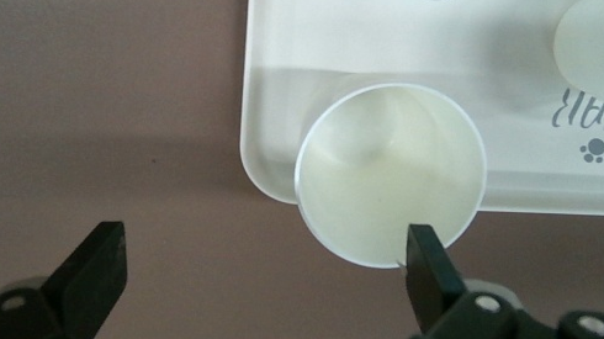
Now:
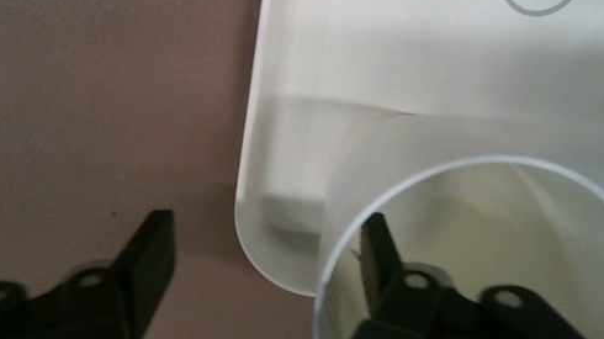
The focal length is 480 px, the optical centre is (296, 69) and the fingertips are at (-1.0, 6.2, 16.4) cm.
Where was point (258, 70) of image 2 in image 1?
[249, 51]
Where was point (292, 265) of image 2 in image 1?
[284, 185]
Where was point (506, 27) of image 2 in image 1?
[417, 8]
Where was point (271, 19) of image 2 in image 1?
[256, 14]
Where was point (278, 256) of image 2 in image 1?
[273, 179]
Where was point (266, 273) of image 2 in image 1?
[266, 190]
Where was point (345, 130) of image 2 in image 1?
[312, 88]
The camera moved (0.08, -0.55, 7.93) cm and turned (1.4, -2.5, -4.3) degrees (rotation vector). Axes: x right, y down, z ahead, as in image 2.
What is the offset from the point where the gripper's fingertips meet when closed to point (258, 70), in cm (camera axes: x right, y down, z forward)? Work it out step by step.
Match in image 1: (249, 51)
Lens distortion: small
With the camera's turn undone = (249, 51) rotated by (-1.4, 2.5, 4.3) degrees = (271, 60)
Shift in x = 271 − 258 = 13 px
Pixels from centre = 271 − 296 = -25 px
Depth = (focal length × move right − pixels from centre × move ahead) / shift = (480 × 0.08 − (-25) × 7.93) / 13 = (38.4 − (-198.25)) / 13 = 236.65 / 13 = 18.2 cm
Right of the camera = (x − centre x) × depth / focal length = (258 − 296) × 18.2 / 480 = -1.4 cm
Down from the camera = (y − centre y) × depth / focal length = (70 − 69) × 18.2 / 480 = 0.0 cm
Offset = (right, down, depth) − fingertips = (-1.4, 0.0, 18.2) − (-1.0, 6.2, 16.4) = (-0.4, -6.2, 1.8) cm
Would the fingertips close on that exact spot? no
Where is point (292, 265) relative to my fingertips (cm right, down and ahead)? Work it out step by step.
Match in image 1: (284, 185)
Lens distortion: small
With the camera's turn undone = (284, 185) rotated by (-1.4, 2.5, 4.3) degrees = (296, 197)
Shift in y = 197 − 265 = -68 px
Pixels from centre = 197 − 69 = 128 px
Depth = (focal length × move down − pixels from centre × move ahead) / shift = (480 × (-0.55) − 128 × 7.93) / (-68) = (-264 − 1015.04) / (-68) = -1279.04 / (-68) = 18.8 cm
Right of the camera = (x − centre x) × depth / focal length = (292 − 296) × 18.8 / 480 = -0.2 cm
Down from the camera = (y − centre y) × depth / focal length = (265 − 69) × 18.8 / 480 = 7.7 cm
Offset = (right, down, depth) − fingertips = (-0.2, 7.7, 18.8) − (-1.0, 6.2, 16.4) = (0.8, 1.5, 2.4) cm
Would the fingertips close on that exact spot? no
